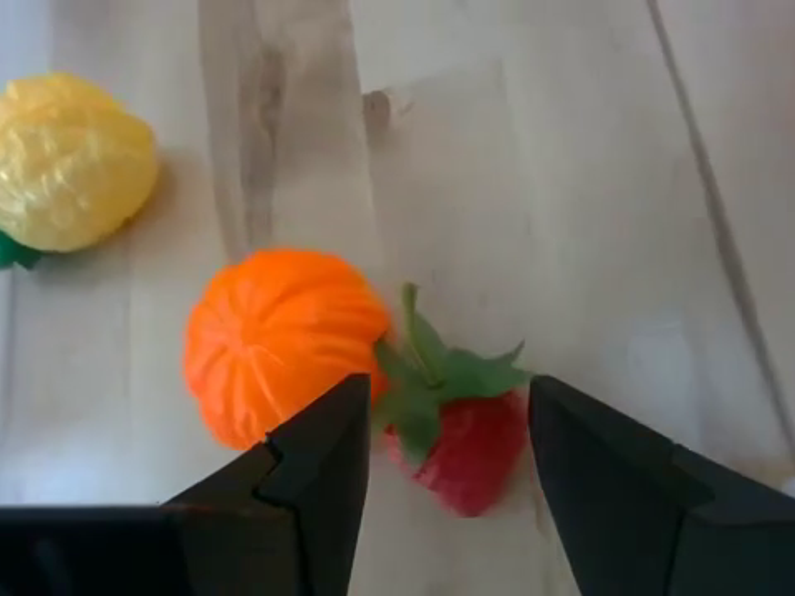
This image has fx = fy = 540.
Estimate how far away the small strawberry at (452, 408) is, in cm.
12.9
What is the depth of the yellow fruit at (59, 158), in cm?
16.1
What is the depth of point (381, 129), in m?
0.16
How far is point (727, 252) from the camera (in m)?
0.13
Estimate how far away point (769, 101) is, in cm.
13.2
